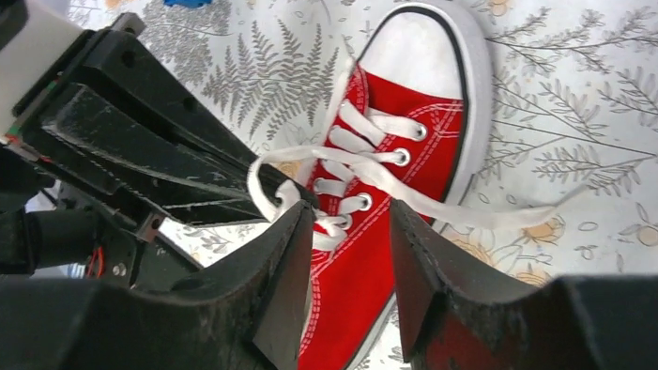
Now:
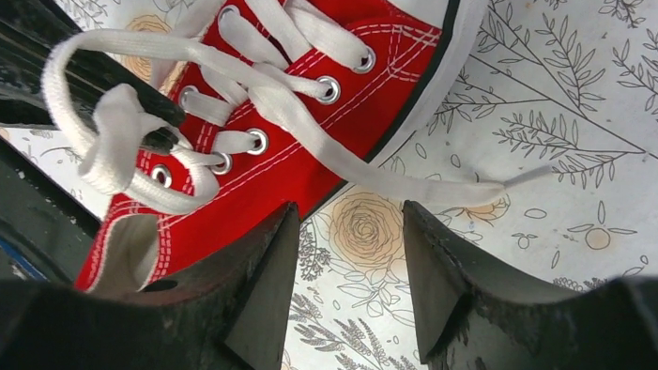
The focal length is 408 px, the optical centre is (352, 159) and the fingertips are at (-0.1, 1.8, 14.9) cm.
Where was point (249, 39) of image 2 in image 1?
[349, 140]
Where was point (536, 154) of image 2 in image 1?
[571, 179]
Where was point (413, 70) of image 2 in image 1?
[453, 129]
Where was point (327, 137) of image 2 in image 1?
[409, 189]
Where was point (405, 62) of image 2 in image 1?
[445, 126]
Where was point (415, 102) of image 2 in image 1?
[461, 155]
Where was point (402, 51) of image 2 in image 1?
[441, 119]
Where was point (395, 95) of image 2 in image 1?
[446, 149]
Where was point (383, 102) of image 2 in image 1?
[440, 156]
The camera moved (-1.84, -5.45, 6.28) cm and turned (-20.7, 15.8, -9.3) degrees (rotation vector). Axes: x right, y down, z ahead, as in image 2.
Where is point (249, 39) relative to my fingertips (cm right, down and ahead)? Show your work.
Match in image 1: (349, 140)
Lens distortion: small
Corrected for the turn = (349, 140) rotated by (20.7, -15.8, 9.3) degrees = (244, -32)
Shift in y = -32 − 39 = -71 px
Pixels from centre = -32 − 159 = -191 px
Depth = (focal length × move down − pixels from centre × move ahead) ÷ shift = (408 × (-5.45) − (-191) × 6.28) ÷ (-71) = (-2223.6 − (-1199.48)) ÷ (-71) = -1024.12 ÷ (-71) = 14.4 cm
Right of the camera = (x − centre x) × depth ÷ focal length = (249 − 352) × 14.4 ÷ 408 = -3.6 cm
Down from the camera = (y − centre y) × depth ÷ focal length = (39 − 159) × 14.4 ÷ 408 = -4.2 cm
From the fingertips = (right, down, depth) − fingertips = (-3.6, -4.2, 14.4) − (-0.1, 1.8, 14.9) = (-3.5, -6.0, -0.5) cm
Is that point where the fingertips would close? no
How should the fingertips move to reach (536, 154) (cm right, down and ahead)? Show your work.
Match in image 1: (571, 179)
Lens distortion: small
Corrected for the turn = (571, 179) rotated by (20.7, -15.8, 9.3) degrees = (452, 58)
Shift in y = 58 − 154 = -96 px
Pixels from centre = 58 − 159 = -101 px
Depth = (focal length × move down − pixels from centre × move ahead) ÷ shift = (408 × (-5.45) − (-101) × 6.28) ÷ (-96) = (-2223.6 − (-634.28)) ÷ (-96) = -1589.32 ÷ (-96) = 16.6 cm
Right of the camera = (x − centre x) × depth ÷ focal length = (536 − 352) × 16.6 ÷ 408 = 7.5 cm
Down from the camera = (y − centre y) × depth ÷ focal length = (154 − 159) × 16.6 ÷ 408 = -0.2 cm
From the fingertips = (right, down, depth) − fingertips = (7.5, -0.2, 16.6) − (-0.1, 1.8, 14.9) = (7.6, -2.0, 1.7) cm
Is that point where the fingertips would close? no
